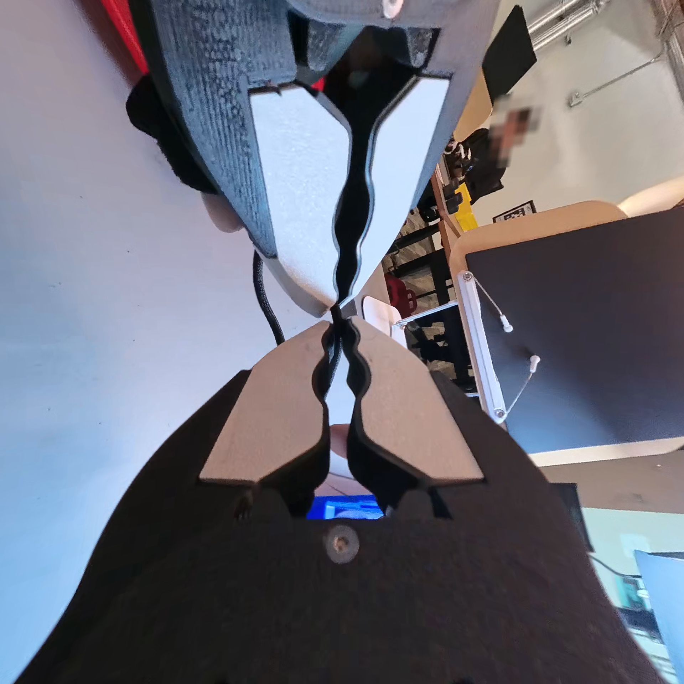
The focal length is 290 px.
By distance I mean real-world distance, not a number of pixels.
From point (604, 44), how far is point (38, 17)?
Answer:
About 574.4 cm, straight-line.
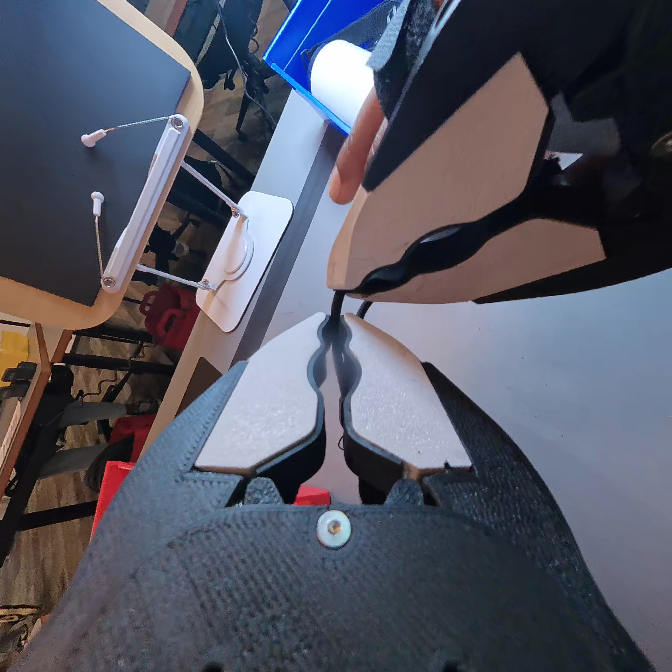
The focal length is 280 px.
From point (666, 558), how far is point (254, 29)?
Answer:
About 242.6 cm, straight-line.
